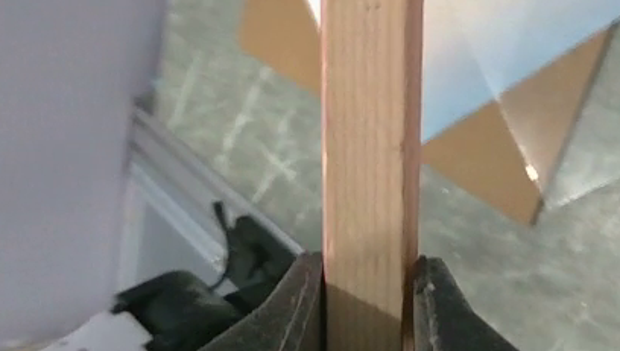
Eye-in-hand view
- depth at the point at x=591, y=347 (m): 0.368
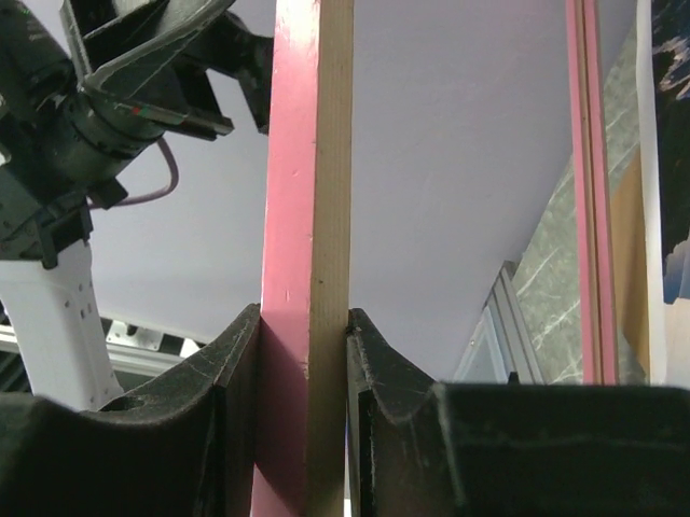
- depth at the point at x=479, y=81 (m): 0.507
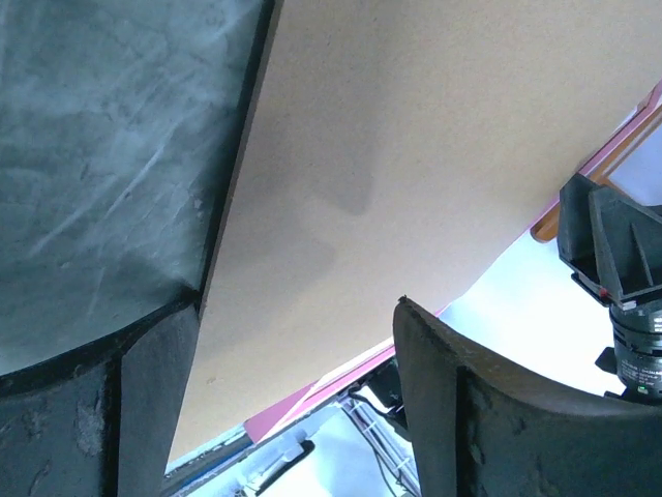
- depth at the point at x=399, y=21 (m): 0.105
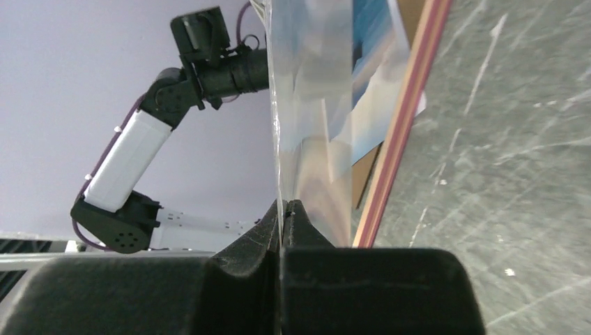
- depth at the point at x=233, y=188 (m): 0.882
